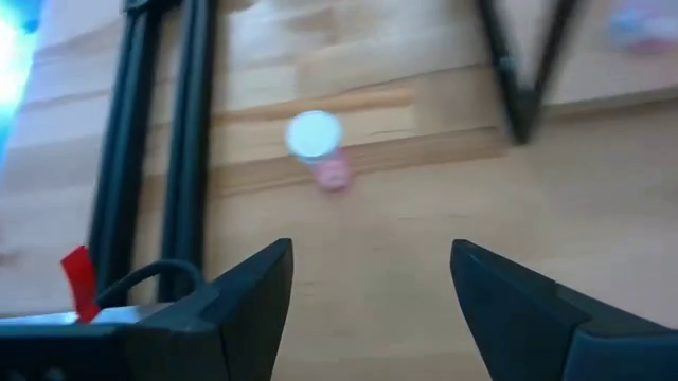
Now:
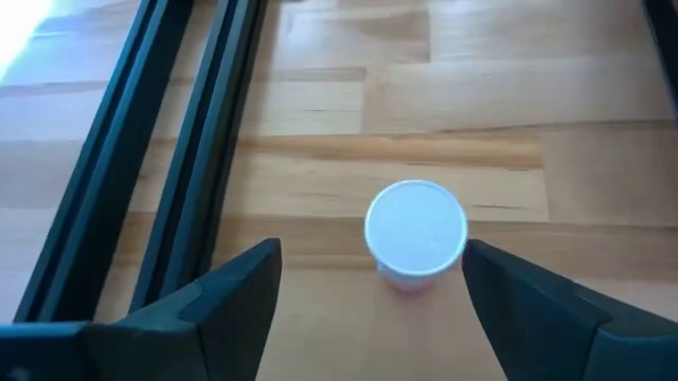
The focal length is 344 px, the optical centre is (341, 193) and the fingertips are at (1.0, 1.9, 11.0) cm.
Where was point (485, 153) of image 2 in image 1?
[378, 100]
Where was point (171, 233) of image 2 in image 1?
[179, 185]
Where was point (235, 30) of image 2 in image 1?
[198, 38]
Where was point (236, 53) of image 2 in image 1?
[202, 55]
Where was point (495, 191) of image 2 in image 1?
[385, 122]
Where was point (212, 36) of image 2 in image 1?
[183, 44]
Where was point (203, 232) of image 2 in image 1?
[200, 179]
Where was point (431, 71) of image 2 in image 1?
[339, 50]
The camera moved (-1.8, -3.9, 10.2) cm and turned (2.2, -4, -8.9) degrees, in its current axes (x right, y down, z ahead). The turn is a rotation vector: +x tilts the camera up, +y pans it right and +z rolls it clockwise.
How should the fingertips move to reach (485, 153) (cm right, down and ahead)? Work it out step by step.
Match in image 1: (378, 100)
Lens distortion: small
Corrected for the turn = (378, 100) rotated by (-2.2, 4, 8.9) degrees = (415, 122)
Shift in x = 415 - 485 = -70 px
Pixels from centre = 415 - 341 = 74 px
Depth = (focal length * move right - pixels from centre * move ahead) / shift = (344 * (-1.8) - 74 * 10.2) / (-70) = (-619.2 - 754.8) / (-70) = -1374 / (-70) = 19.6 cm
Right of the camera = (x - centre x) * depth / focal length = (485 - 341) * 19.6 / 344 = 8.2 cm
Down from the camera = (y - centre y) * depth / focal length = (153 - 193) * 19.6 / 344 = -2.3 cm
Offset = (right, down, depth) - fingertips = (8.2, -2.3, 19.6) - (1.0, 1.9, 11.0) = (7.2, -4.2, 8.6) cm
Would closing now pinch that exact spot? no
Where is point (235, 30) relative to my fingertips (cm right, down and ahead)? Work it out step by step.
Match in image 1: (198, 38)
Lens distortion: small, but the point shifts too little to triangulate reliably
Depth ~ 23.2 cm
Right of the camera = (x - centre x) * depth / focal length = (235 - 341) * 23.2 / 344 = -7.1 cm
Down from the camera = (y - centre y) * depth / focal length = (30 - 193) * 23.2 / 344 = -11.0 cm
Offset = (right, down, depth) - fingertips = (-7.1, -11.0, 23.2) - (1.0, 1.9, 11.0) = (-8.1, -12.9, 12.2) cm
Would closing now pinch that exact spot? no
